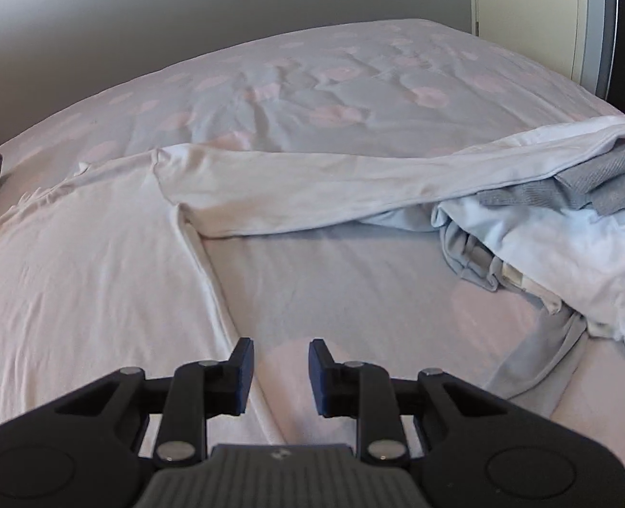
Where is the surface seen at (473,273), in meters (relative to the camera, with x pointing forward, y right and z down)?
(0.257, 0.125, 0.015)

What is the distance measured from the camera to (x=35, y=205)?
1.373 feet

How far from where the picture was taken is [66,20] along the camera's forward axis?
114.6 cm

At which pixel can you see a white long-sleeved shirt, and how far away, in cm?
[73, 265], 31.9 cm

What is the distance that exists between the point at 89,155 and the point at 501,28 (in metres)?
2.278

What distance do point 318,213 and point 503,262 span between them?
169 mm

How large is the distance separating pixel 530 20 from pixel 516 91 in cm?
160.5

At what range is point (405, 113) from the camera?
45.0 cm

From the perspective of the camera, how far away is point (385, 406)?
72 mm

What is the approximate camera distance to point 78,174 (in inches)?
17.67

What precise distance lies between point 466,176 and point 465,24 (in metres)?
2.232

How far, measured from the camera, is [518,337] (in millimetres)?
217

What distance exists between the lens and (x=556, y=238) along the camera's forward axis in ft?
0.761

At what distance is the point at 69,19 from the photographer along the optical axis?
1.151 m

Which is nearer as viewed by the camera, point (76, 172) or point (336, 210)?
point (336, 210)

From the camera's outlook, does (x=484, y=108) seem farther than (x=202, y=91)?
No

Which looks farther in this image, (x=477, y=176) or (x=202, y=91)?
(x=202, y=91)

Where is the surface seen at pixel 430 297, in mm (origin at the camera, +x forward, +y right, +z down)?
(252, 87, 32)
